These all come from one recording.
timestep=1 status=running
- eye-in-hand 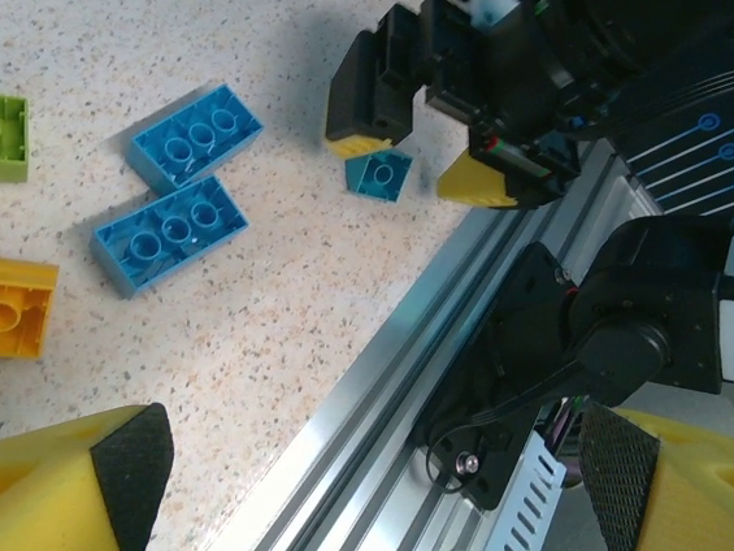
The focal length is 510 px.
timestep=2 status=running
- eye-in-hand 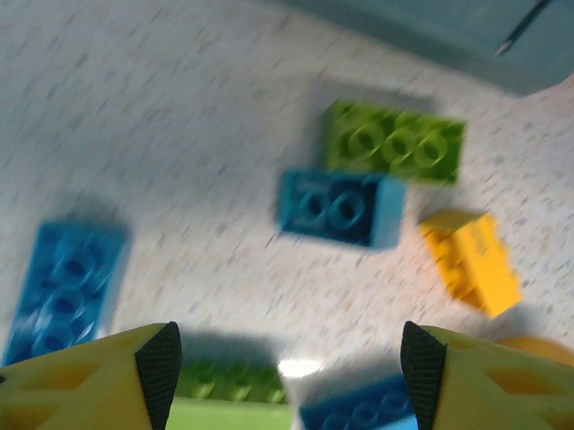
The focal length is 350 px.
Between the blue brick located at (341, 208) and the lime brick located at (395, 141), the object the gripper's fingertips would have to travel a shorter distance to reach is the blue brick.
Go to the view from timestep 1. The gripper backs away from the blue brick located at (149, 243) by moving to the right.
